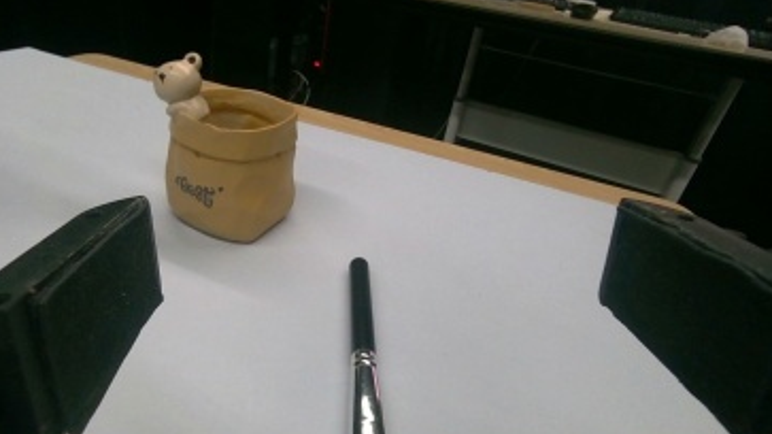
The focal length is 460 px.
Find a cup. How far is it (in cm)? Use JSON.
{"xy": [230, 167], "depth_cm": 26.3}
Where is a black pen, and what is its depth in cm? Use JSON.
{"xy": [360, 339], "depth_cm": 21.9}
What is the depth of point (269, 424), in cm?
18.9
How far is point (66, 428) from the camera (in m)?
0.063
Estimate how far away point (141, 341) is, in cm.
21.8
